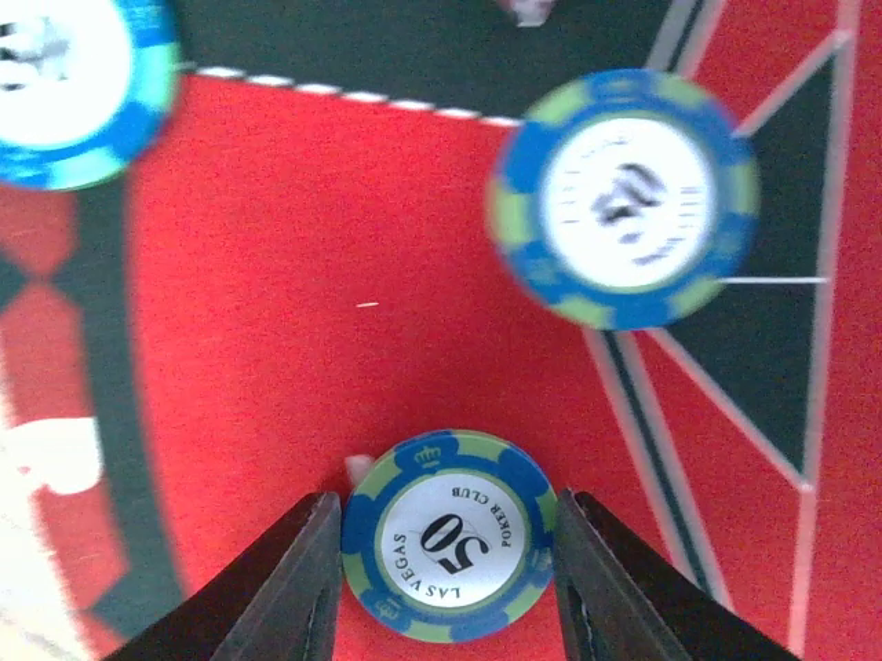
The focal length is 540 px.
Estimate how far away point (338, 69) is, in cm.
8.6
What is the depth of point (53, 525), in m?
0.09
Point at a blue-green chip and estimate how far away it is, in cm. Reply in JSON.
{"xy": [626, 179], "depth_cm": 8.2}
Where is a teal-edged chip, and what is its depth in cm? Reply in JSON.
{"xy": [448, 522], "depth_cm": 9.3}
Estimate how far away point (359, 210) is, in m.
0.09
